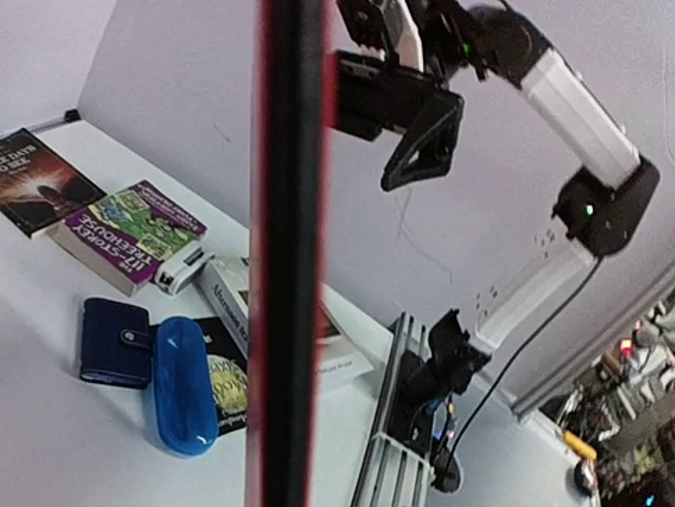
Moving the dark wallet at (117, 343) toward the dark-covered book at (16, 172): up or down, as seen in the picture? Up
Does the dark wallet at (117, 343) have a width below 3 cm? No
Horizontally speaking, does the dark wallet at (117, 343) need to move left or right to be in the middle of the image? Right
